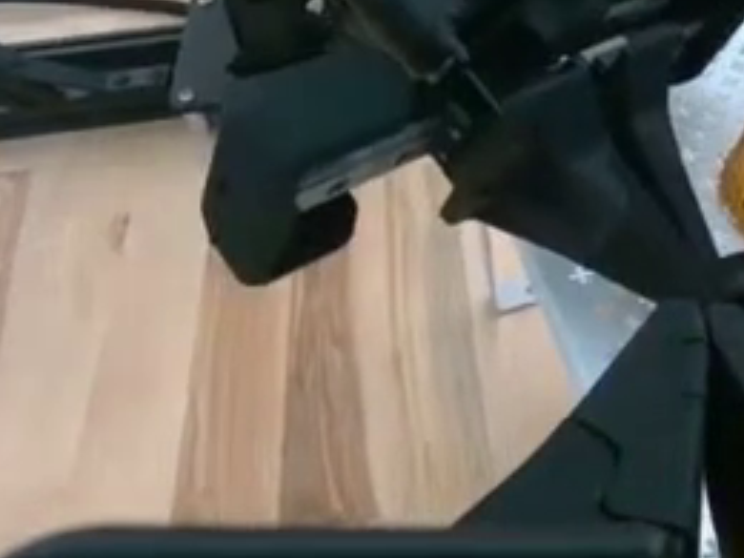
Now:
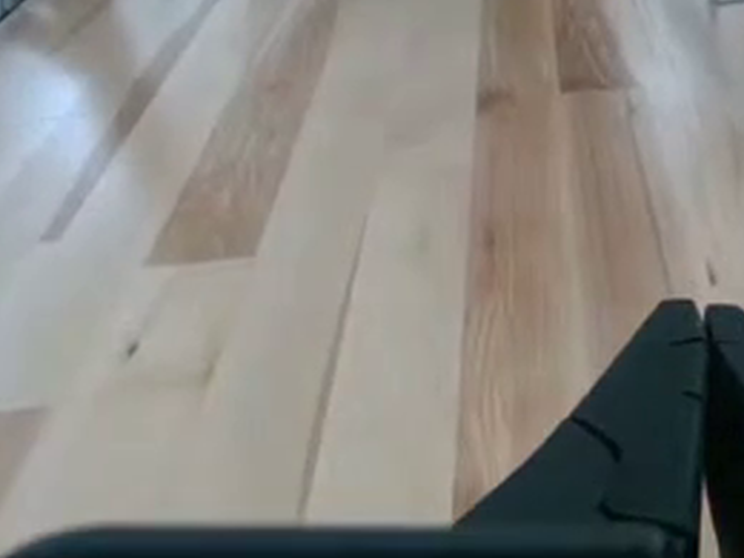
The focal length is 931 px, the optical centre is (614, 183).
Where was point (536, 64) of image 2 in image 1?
[252, 462]
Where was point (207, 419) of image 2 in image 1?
out of view
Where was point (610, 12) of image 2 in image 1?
[360, 331]
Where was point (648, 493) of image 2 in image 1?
on the gripper
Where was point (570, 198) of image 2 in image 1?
out of view
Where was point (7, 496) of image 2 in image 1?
out of view
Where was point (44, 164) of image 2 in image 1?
out of view
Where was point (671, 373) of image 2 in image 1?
on the gripper
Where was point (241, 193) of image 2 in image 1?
out of view
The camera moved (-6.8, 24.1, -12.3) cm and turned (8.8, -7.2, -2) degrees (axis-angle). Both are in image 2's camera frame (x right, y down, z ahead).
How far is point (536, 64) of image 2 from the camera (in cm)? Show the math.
In image 1: (252, 462)
Lens distortion: small
Without the rotation = (252, 462) rotated by (-8.8, 7.2, 2) degrees = (352, 600)
Disparity in y = 600 - 64 = 536 px
Pixels from centre = 600 - 183 = 417 px
Depth = (focal length · move down - pixels from centre · move ahead) / disparity = (931 · 24.1 - 417 · (-12.3)) / 536 = (22437.1 - (-5129.1)) / 536 = 27566.2 / 536 = 51.4 cm
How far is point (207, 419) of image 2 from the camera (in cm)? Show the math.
In image 1: out of view, so can't triangulate
Estimated depth ≈ 30.7 cm
